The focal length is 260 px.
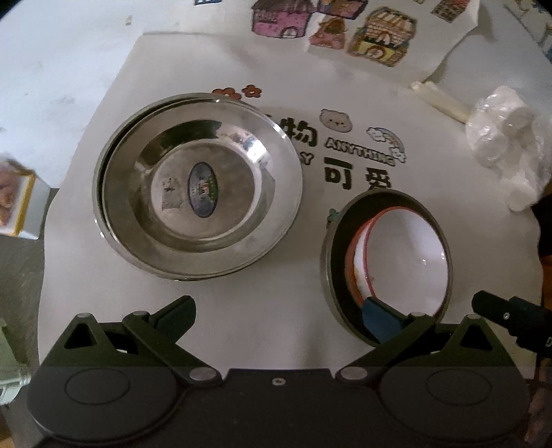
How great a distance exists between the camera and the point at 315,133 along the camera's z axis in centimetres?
26.3

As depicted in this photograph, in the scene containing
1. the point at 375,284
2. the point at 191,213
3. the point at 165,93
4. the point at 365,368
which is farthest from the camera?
the point at 165,93

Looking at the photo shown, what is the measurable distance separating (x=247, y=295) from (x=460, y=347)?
0.167m

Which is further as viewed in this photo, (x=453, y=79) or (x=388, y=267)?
(x=453, y=79)

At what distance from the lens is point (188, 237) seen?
0.195 m

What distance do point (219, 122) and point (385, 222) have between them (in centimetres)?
16.7

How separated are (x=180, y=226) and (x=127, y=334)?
0.127 meters

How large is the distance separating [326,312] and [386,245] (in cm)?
8.0

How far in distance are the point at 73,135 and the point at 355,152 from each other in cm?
66.5

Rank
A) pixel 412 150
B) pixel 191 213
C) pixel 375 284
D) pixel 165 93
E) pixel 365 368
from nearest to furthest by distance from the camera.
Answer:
pixel 365 368, pixel 375 284, pixel 191 213, pixel 165 93, pixel 412 150

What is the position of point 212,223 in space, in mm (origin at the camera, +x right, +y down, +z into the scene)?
(-54, -11, 203)

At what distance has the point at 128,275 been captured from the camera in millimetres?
187

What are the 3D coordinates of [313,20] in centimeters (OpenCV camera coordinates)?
(4.7, -29.3, 25.3)

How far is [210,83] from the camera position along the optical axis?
0.829ft

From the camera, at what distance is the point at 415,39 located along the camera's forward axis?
251 millimetres

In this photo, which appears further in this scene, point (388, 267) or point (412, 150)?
point (412, 150)

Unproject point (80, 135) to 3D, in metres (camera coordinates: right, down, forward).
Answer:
(-0.505, -0.258, 0.473)

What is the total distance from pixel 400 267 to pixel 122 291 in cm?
22.1

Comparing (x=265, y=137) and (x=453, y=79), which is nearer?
(x=265, y=137)

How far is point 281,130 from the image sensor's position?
21.2 cm

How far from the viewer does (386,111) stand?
0.305 metres

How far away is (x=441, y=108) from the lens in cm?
33.6

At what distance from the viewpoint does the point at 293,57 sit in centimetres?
29.5
